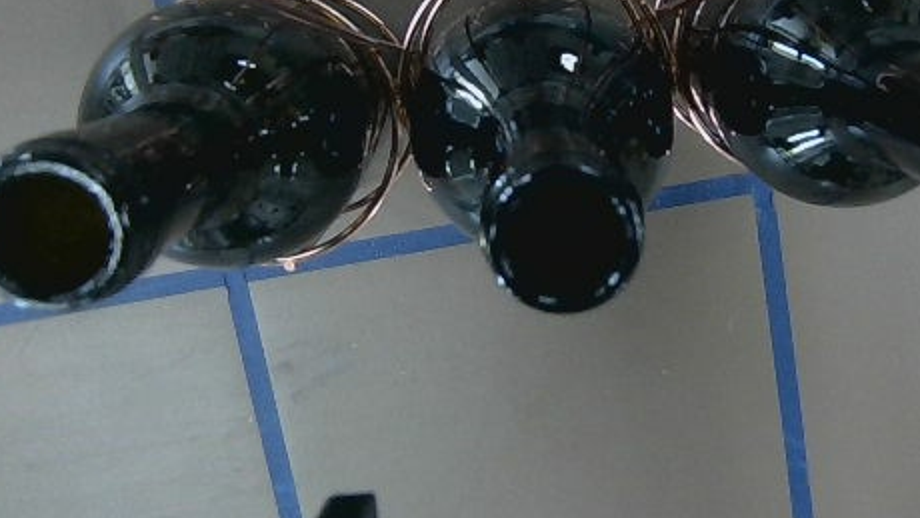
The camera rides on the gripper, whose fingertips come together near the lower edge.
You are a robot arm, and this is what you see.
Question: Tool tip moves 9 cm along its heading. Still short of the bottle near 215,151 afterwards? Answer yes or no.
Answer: no

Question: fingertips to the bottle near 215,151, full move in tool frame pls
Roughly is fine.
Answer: left by 3 in, up by 2 in, forward by 1 in

